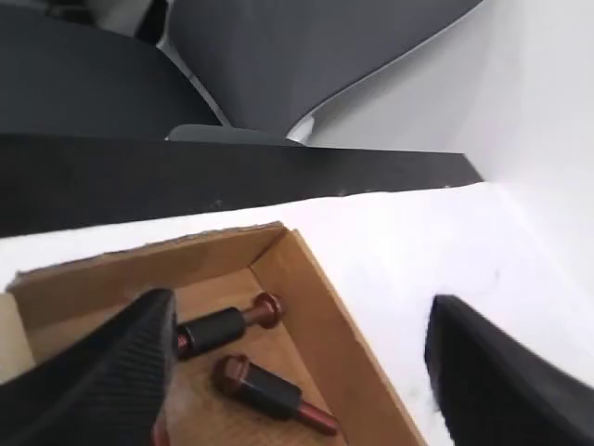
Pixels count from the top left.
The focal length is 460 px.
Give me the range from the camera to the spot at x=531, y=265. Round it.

59 cm

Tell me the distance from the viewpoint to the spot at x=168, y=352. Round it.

11 cm

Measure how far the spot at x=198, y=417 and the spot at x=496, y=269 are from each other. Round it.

40 cm

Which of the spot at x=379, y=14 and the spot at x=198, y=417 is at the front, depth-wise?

The spot at x=198, y=417

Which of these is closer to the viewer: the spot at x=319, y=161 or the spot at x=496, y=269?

The spot at x=319, y=161

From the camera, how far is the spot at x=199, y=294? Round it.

25 cm

